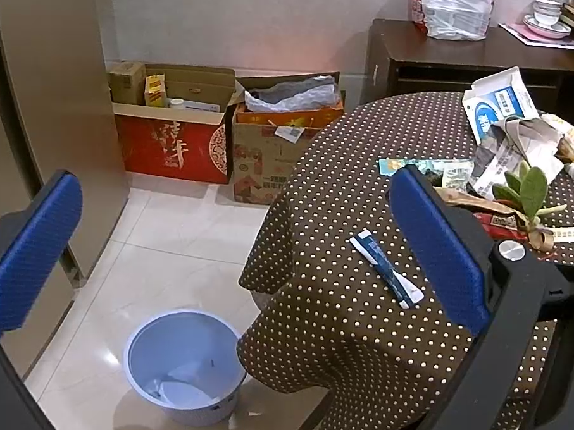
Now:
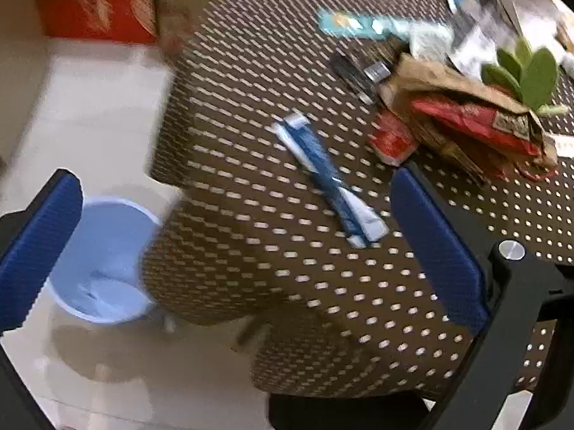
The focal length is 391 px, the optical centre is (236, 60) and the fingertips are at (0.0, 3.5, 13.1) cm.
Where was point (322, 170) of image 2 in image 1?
[381, 263]
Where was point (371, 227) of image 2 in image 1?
[413, 295]
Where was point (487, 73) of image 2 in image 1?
[496, 191]
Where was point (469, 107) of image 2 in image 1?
[477, 214]
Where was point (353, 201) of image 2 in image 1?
[401, 280]
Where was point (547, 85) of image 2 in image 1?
[541, 193]
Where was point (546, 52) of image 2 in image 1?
[537, 170]
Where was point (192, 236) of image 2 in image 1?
[292, 311]
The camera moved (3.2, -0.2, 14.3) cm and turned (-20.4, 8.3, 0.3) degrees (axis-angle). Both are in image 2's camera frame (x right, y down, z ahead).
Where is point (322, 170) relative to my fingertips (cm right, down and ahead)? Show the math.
Same point in image 1: (381, 263)
Lens distortion: too large to triangulate
Estimated depth ≈ 22.8 cm
Right of the camera ≈ 5.2 cm
Down from the camera ≈ 6.7 cm
Offset = (right, down, depth) − fingertips = (5.2, 6.7, 22.8) − (0.0, 3.5, 13.1) = (5.2, 3.2, 9.7) cm
If I closed now, would that point be between the fingertips? no
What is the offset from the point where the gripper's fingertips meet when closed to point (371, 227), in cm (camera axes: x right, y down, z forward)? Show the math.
Same point in image 1: (413, 295)
Lens distortion: too large to triangulate
Estimated depth ≈ 19.9 cm
Right of the camera ≈ 7.7 cm
Down from the camera ≈ 9.6 cm
Offset = (right, down, depth) − fingertips = (7.7, 9.6, 19.9) − (0.0, 3.5, 13.1) = (7.7, 6.1, 6.8) cm
If I closed now, would that point be between the fingertips? no
